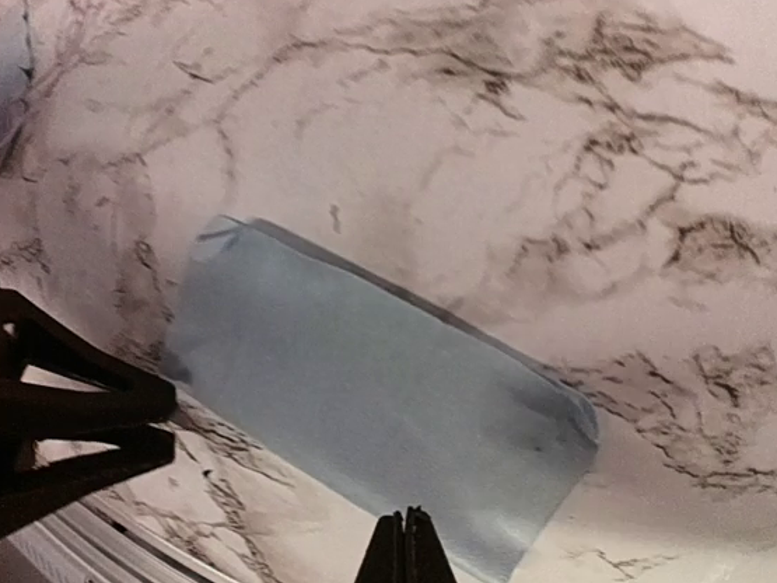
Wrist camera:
How far must the end effector move forward until its tips are level with the pale blue cloth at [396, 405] in cm? Just the number. -> 4.8
